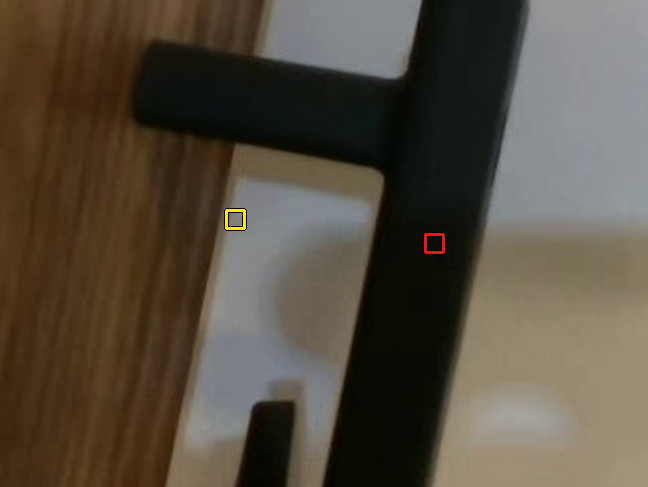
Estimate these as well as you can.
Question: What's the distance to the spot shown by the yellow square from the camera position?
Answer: 26.0 cm or so.

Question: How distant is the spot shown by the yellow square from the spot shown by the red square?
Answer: 9.4 cm

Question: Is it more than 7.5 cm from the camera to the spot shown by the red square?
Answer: yes

